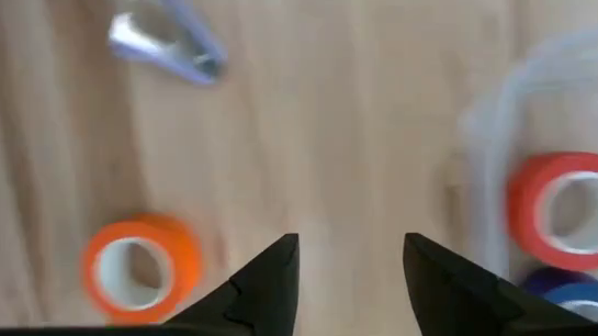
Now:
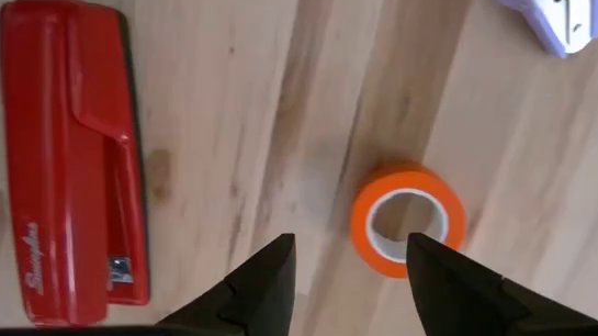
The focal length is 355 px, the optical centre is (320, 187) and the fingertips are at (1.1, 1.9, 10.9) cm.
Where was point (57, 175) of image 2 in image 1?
out of view
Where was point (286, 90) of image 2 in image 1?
[19, 187]
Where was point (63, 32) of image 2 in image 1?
out of view
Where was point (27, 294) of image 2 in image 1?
out of view
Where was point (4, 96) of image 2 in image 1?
out of view
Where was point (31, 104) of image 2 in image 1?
out of view
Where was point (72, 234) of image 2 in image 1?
out of view
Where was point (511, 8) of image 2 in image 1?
[148, 63]
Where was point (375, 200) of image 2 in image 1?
[95, 256]
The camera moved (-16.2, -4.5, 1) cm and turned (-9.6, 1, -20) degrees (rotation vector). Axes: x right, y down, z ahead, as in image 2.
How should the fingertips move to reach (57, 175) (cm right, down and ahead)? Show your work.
Match in image 1: out of view, so can't triangulate
Depth by eye ≈ 16.9 cm
Right of the camera ≈ -12.7 cm
Down from the camera ≈ -0.6 cm
From the fingertips = (right, down, depth) - fingertips = (-12.7, -0.6, 16.9) - (1.1, 1.9, 10.9) = (-13.8, -2.5, 6.0) cm
Between the fingers? no
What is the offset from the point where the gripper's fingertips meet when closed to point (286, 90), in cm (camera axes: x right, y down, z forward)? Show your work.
Match in image 1: (19, 187)
Lens distortion: small
Without the rotation = (19, 187) rotated by (9.6, -1, 20) degrees = (26, 17)
Shift in x = 26 - 286 = -260 px
Pixels from centre = 26 - 320 = -294 px
Depth = (focal length · move right - pixels from centre · move ahead) / shift = (355 · (-16.2) - (-294) · 1) / (-260) = (-5751 - (-294)) / (-260) = -5457 / (-260) = 21.0 cm
Right of the camera = (x - centre x) · depth / focal length = (286 - 320) · 21.0 / 355 = -2.0 cm
Down from the camera = (y - centre y) · depth / focal length = (90 - 187) · 21.0 / 355 = -5.7 cm
From the fingertips = (right, down, depth) - fingertips = (-2.0, -5.7, 21.0) - (1.1, 1.9, 10.9) = (-3.1, -7.6, 10.1) cm
Between the fingers? no
